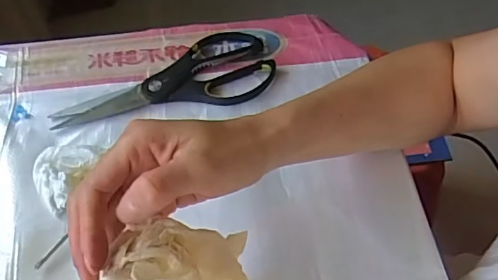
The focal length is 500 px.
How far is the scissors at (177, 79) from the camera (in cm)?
50.3
